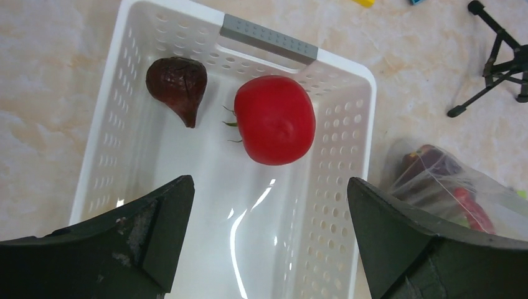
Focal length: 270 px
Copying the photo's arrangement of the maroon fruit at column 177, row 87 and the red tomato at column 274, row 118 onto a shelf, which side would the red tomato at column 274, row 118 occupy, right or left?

right

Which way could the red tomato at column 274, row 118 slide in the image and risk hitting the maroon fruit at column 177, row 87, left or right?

left

